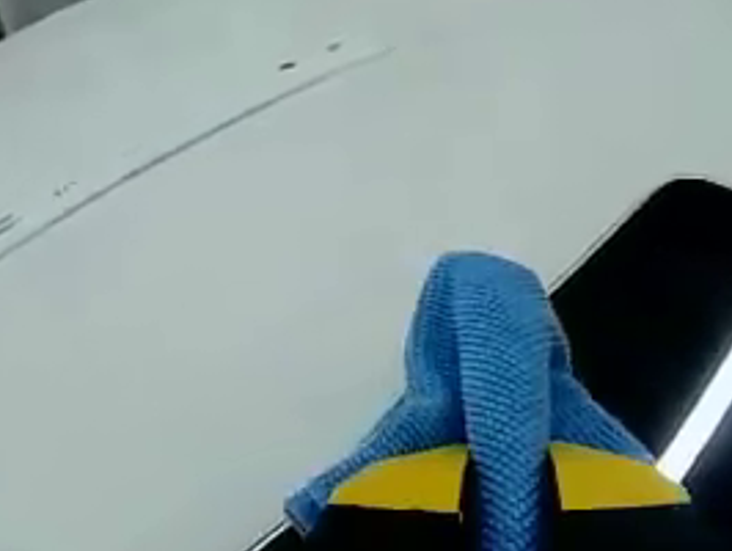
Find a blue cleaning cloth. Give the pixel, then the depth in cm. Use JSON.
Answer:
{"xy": [488, 400], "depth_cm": 11.3}

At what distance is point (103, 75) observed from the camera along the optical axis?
41.7cm

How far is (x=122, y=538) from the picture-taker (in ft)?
0.458

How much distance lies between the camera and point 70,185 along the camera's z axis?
11.35 inches

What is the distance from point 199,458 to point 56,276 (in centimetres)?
12.6

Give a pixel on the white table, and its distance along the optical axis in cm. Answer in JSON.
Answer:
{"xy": [133, 345], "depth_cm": 19.3}

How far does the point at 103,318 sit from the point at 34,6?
32.03 inches

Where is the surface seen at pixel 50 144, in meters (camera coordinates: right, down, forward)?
(-0.213, -0.076, 0.339)

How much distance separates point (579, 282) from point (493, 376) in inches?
2.70

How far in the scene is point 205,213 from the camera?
0.802 ft

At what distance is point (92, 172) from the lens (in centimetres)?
29.5

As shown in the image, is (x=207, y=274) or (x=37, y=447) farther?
(x=207, y=274)

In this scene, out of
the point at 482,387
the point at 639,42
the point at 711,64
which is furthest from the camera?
the point at 639,42

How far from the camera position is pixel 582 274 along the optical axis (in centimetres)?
17.3

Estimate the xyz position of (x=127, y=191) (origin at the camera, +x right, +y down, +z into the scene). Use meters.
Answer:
(-0.121, -0.037, 0.272)

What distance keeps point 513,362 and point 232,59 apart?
0.335 meters

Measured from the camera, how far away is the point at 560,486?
3.49 inches

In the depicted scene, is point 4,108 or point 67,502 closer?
point 67,502

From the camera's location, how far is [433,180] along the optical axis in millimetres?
232
